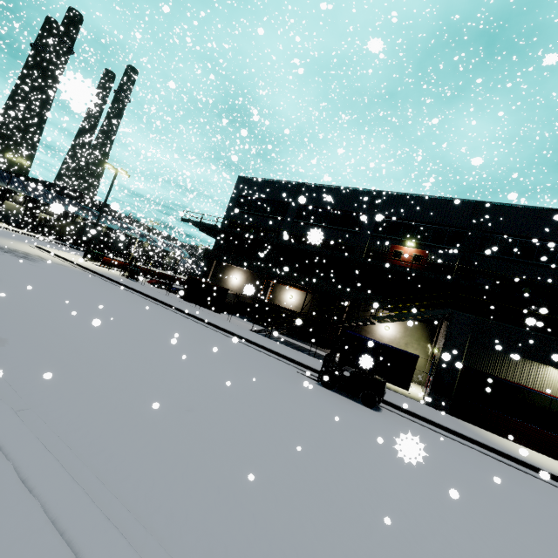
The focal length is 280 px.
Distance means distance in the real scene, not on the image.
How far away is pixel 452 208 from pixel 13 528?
27374mm

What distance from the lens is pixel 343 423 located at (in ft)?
27.2

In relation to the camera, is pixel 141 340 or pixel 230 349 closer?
pixel 141 340

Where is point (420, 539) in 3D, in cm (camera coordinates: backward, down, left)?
(-443, 413, -225)

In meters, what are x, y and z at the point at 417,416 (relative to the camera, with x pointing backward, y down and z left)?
(-11.33, 5.58, -5.61)

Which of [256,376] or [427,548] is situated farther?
[256,376]

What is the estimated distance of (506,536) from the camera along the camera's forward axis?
209 inches

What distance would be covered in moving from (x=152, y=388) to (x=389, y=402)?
9.72 metres

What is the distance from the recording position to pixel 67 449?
372 cm

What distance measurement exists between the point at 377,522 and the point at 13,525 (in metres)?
4.71

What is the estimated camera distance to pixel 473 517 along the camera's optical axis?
559 cm

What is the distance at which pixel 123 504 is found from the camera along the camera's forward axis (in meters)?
3.29

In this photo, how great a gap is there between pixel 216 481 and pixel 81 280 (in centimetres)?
1824

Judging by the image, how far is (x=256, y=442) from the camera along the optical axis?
5.65 metres

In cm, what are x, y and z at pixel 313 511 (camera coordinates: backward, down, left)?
(-423, 352, -52)

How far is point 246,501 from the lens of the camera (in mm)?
3973

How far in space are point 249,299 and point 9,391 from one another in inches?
941

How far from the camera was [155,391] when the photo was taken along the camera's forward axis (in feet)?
20.9

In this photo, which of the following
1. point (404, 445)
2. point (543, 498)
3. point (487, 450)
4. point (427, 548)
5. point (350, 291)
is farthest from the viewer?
point (350, 291)

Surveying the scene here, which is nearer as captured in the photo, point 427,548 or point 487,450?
point 427,548

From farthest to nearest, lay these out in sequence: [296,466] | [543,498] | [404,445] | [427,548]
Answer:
1. [543,498]
2. [296,466]
3. [427,548]
4. [404,445]

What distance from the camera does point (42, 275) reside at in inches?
593

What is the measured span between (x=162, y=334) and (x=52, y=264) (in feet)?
49.8
